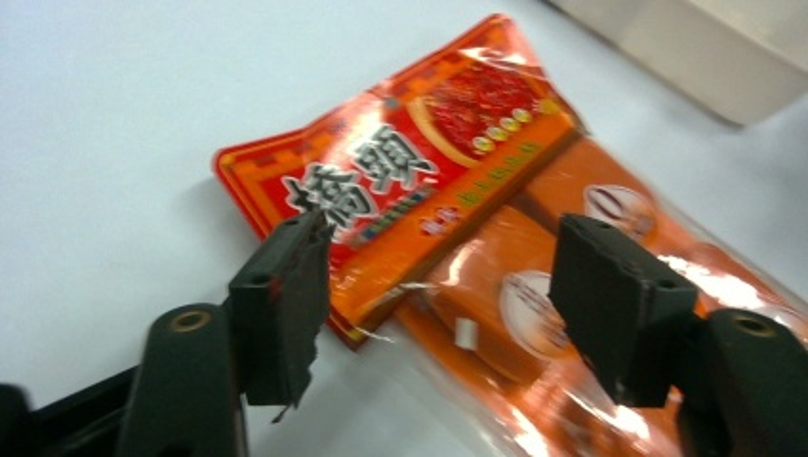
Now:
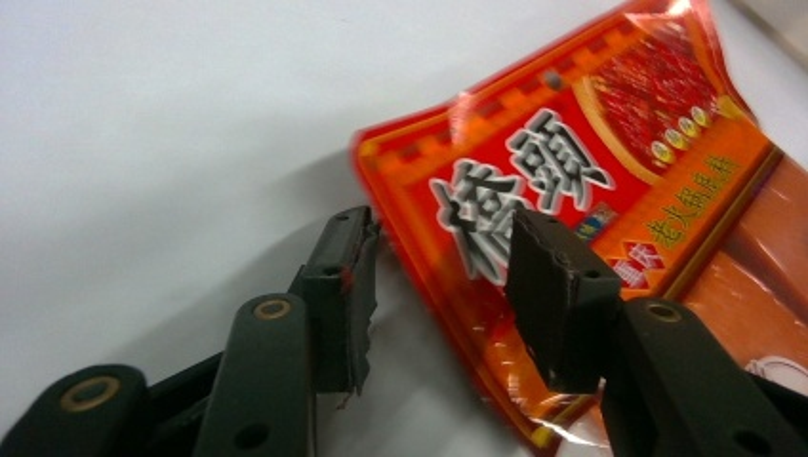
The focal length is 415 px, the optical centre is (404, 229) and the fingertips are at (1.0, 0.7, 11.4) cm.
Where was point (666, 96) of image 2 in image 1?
[489, 103]
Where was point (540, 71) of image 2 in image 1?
[380, 97]
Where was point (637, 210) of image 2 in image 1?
[453, 185]
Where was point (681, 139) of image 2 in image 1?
[501, 133]
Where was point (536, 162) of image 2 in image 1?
[371, 160]
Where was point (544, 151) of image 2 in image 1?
[378, 152]
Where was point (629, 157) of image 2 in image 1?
[452, 149]
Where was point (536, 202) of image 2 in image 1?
[369, 187]
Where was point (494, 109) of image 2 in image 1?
[340, 127]
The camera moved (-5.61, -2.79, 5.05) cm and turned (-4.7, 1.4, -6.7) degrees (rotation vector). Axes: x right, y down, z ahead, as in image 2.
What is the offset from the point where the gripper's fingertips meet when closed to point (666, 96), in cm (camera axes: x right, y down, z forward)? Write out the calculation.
Match in image 1: (489, 103)
Lens distortion: small
Corrected for the turn = (489, 103) rotated by (4.7, -1.4, 6.7) degrees = (497, 76)
Shift in x = 497 - 666 = -169 px
Pixels from centre = 497 - 404 = 93 px
Depth = (focal length * move right - pixels from centre * move ahead) / shift = (415 * (-5.61) - 93 * 5.05) / (-169) = (-2328.15 - 469.65) / (-169) = -2797.8 / (-169) = 16.6 cm
Right of the camera = (x - centre x) * depth / focal length = (666 - 404) * 16.6 / 415 = 10.5 cm
Down from the camera = (y - centre y) * depth / focal length = (96 - 229) * 16.6 / 415 = -5.3 cm
Offset = (right, down, depth) - fingertips = (10.5, -5.3, 16.6) - (1.0, 0.7, 11.4) = (9.5, -6.0, 5.2) cm
Between the fingers? no
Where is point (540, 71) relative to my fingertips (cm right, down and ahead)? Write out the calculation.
Match in image 1: (380, 97)
Lens distortion: small
Corrected for the turn = (380, 97) rotated by (4.7, -1.4, 6.7) degrees = (387, 56)
Shift in x = 387 - 540 = -153 px
Pixels from centre = 387 - 404 = -17 px
Depth = (focal length * move right - pixels from centre * move ahead) / shift = (415 * (-5.61) - (-17) * 5.05) / (-153) = (-2328.15 - (-85.85)) / (-153) = -2242.3 / (-153) = 14.7 cm
Right of the camera = (x - centre x) * depth / focal length = (540 - 404) * 14.7 / 415 = 4.8 cm
Down from the camera = (y - centre y) * depth / focal length = (71 - 229) * 14.7 / 415 = -5.6 cm
Offset = (right, down, depth) - fingertips = (4.8, -5.6, 14.7) - (1.0, 0.7, 11.4) = (3.8, -6.3, 3.3) cm
Between the fingers? no
